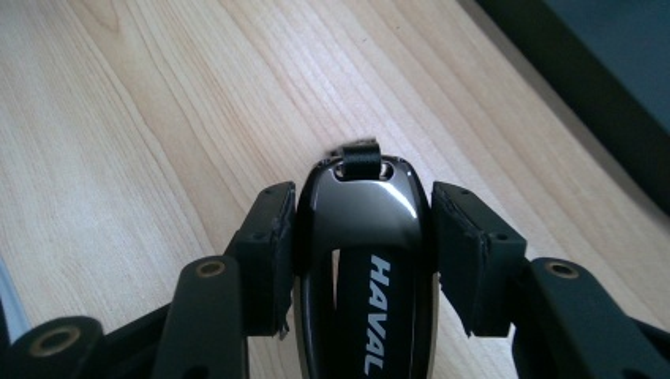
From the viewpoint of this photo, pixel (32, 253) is 6.3 in away.
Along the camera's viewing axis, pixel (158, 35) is 7.1 in out.
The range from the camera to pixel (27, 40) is 7.1 in.
